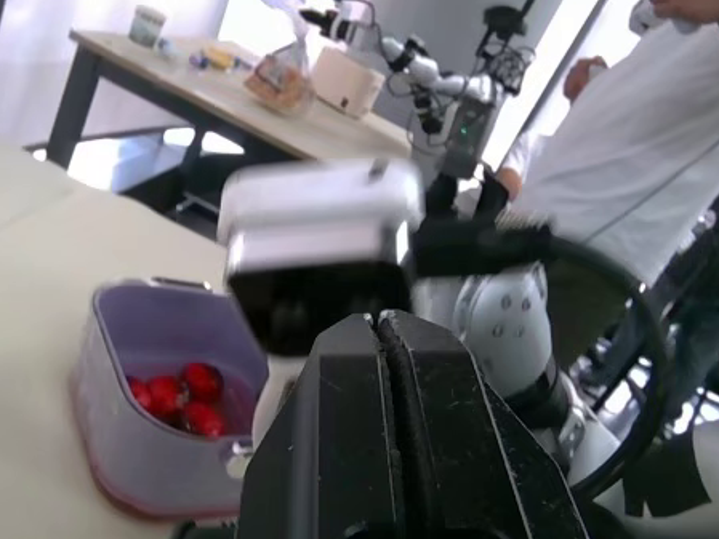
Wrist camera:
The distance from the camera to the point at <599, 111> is 103.5 cm.
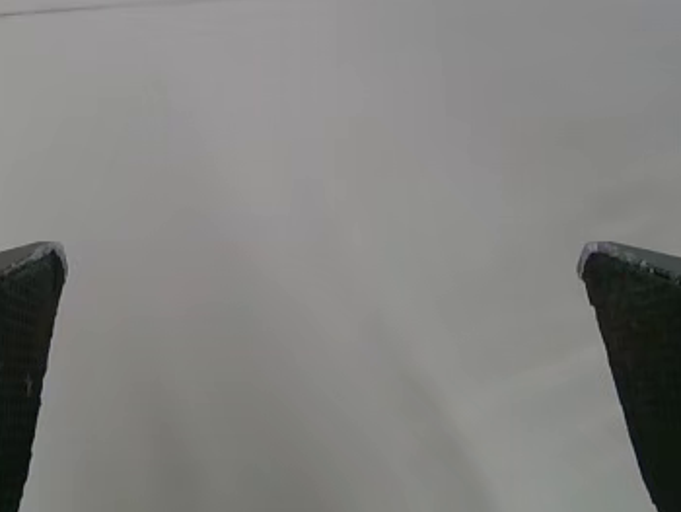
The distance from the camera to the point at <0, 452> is 7.6 cm.
